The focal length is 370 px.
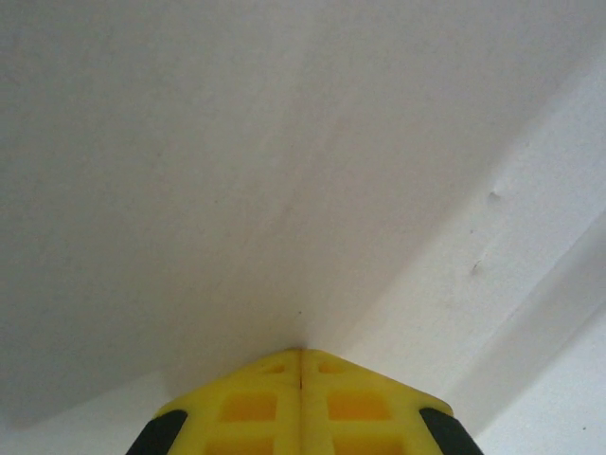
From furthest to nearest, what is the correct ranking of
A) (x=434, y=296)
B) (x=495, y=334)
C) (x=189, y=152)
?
(x=495, y=334)
(x=434, y=296)
(x=189, y=152)

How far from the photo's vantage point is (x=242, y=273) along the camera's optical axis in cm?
7.7

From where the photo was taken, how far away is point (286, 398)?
0.067 metres

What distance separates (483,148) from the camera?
0.084 meters

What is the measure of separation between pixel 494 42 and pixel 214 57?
55mm

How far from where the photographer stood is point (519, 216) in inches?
3.90

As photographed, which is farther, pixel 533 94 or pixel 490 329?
pixel 490 329

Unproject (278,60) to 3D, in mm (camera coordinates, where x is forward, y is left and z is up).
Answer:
(60, 3, 27)

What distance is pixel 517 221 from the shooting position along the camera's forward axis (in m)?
0.100

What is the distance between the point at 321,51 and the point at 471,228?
6.0cm

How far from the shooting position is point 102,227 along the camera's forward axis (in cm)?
6.3

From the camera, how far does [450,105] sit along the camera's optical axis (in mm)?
75

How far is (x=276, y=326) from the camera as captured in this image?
0.285 ft

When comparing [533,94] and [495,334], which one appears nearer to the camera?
[533,94]

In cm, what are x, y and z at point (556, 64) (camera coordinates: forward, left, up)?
(8.0, -5.6, 3.5)

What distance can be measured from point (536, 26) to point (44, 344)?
0.374 feet

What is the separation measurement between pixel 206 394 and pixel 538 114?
0.093 metres
